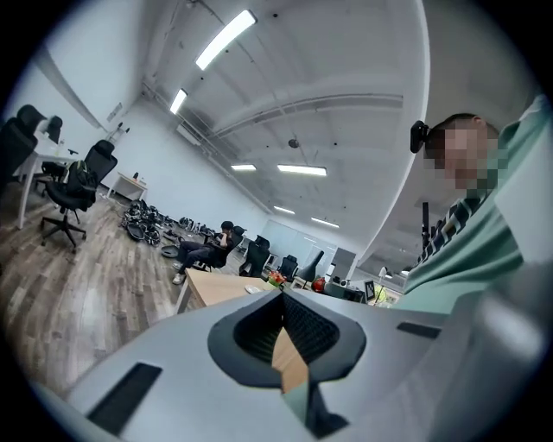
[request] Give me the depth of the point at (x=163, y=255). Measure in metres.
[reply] Roughly 1.839 m from the viewpoint.
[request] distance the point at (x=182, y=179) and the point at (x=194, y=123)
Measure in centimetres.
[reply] Roughly 195.9 cm in a straight line.
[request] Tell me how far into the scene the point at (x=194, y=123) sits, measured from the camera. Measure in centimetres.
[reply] Roughly 314.9 cm from the viewpoint.
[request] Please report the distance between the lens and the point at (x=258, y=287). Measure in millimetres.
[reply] It's roughly 1070 mm from the lens.
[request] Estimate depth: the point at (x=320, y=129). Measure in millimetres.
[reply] I'd estimate 2276 mm.
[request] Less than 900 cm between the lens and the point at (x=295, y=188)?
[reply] yes
